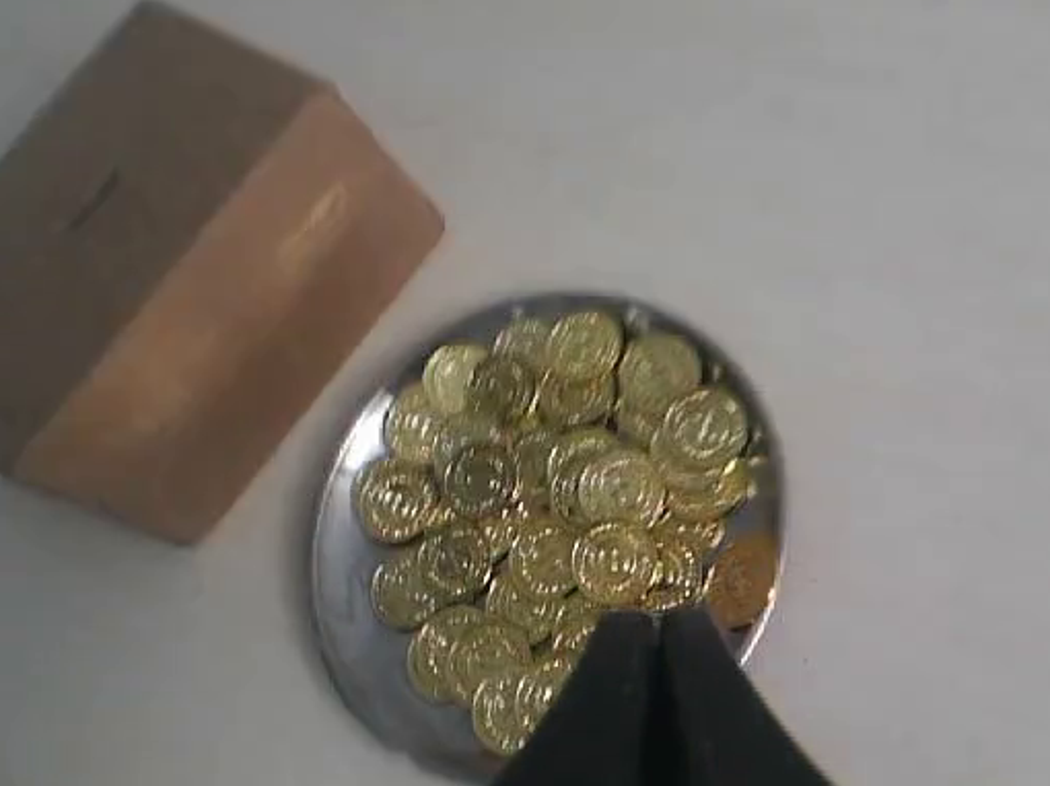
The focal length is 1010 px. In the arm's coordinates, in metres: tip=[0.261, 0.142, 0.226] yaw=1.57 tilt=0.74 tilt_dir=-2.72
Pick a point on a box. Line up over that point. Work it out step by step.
Box: at (178, 260)
Where the gripper would land: (888, 719)
Gap right in the picture ≈ -0.240 m
Gap up in the picture ≈ 0.158 m
Picture right, in the arm's axes = (cos(yaw), sin(yaw)) = (cos(1.57), sin(1.57)) = (0.001, 1.000)
Picture up, in the arm's axes = (-sin(yaw), cos(yaw)) = (-1.000, 0.001)
Move = gap right × picture right + gap up × picture up = -0.240 × (0.001, 1.000) + 0.158 × (-1.000, 0.001) = (-0.158, -0.240) m
Goal = tip + move = (0.261, 0.142) + (-0.158, -0.240) = (0.103, -0.098) m
Distance to move = √((-0.158)² + (-0.240)²) = 0.287 m
Already lined up (within 0.02 m)? 0.287 ≥ 0.02, so no
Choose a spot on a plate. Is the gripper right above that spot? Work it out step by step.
Plate: at (344, 632)
Where the gripper would land: (888, 719)
Gap right in the picture ≈ -0.212 m
Gap up in the picture ≈ 0.030 m
Picture right, in the arm's axes = (cos(yaw), sin(yaw)) = (cos(1.57), sin(1.57)) = (0.001, 1.000)
Picture up, in the arm's axes = (-sin(yaw), cos(yaw)) = (-1.000, 0.001)
Move = gap right × picture right + gap up × picture up = -0.212 × (0.001, 1.000) + 0.030 × (-1.000, 0.001) = (-0.030, -0.212) m
Goal = tip + move = (0.261, 0.142) + (-0.030, -0.212) = (0.231, -0.070) m
Distance to move = √((-0.030)² + (-0.212)²) = 0.214 m
Lined up (within 0.02 m)? 0.214 ≥ 0.02, so no
